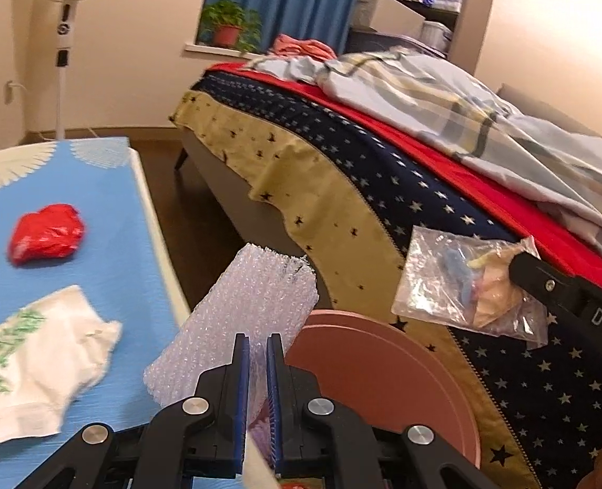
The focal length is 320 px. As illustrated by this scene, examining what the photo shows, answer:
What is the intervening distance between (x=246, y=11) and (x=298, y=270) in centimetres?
193.3

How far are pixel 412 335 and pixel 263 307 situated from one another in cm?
25.8

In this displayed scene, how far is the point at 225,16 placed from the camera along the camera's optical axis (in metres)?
1.368

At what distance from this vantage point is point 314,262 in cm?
48.2

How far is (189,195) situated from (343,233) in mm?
826

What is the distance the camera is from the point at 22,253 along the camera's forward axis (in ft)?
0.649

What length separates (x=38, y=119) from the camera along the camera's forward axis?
40.15 inches

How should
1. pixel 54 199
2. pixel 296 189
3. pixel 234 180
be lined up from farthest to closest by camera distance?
pixel 234 180 > pixel 296 189 > pixel 54 199

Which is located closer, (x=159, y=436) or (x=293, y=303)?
(x=159, y=436)

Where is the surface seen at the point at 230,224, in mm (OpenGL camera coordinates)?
(-224, 65, -1012)

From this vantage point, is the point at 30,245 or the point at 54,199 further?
the point at 54,199

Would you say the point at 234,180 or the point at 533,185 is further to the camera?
the point at 234,180

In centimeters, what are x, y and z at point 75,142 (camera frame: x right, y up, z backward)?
(-35.8, 17.4, -41.4)

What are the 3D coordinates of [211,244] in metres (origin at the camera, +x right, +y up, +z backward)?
(-0.253, 0.002, -0.898)

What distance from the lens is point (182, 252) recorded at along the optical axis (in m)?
0.832

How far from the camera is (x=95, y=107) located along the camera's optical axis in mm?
1160

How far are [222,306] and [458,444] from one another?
0.281 meters

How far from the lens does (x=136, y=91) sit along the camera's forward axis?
123.0 centimetres

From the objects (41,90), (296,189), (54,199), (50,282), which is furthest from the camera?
(41,90)

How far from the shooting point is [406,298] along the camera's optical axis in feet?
0.574

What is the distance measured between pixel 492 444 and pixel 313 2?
8.384 feet

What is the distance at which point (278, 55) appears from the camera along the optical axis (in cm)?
162.5

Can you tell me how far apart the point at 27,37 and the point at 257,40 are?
51.21 inches
